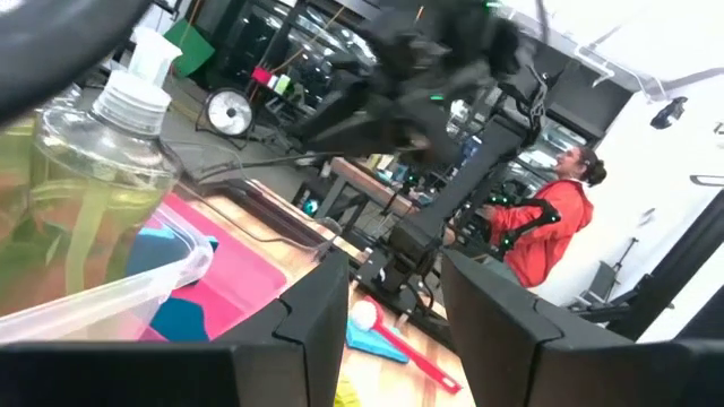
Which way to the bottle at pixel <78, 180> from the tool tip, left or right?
left
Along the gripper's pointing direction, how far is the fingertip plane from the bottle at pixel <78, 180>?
about 5.9 cm
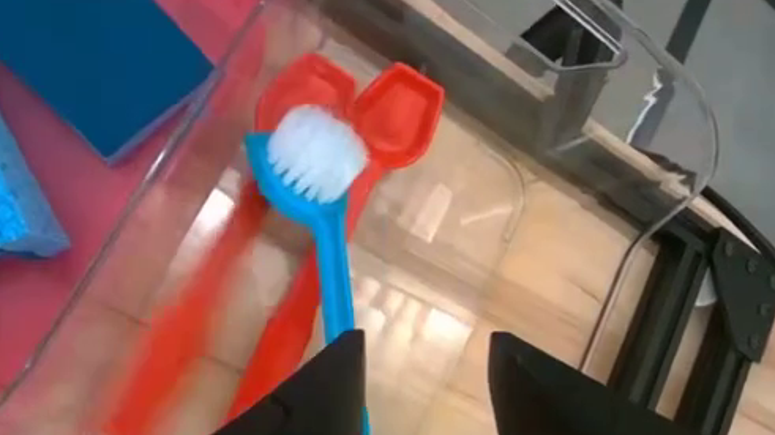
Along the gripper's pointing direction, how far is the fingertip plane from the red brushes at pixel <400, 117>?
about 16.2 cm
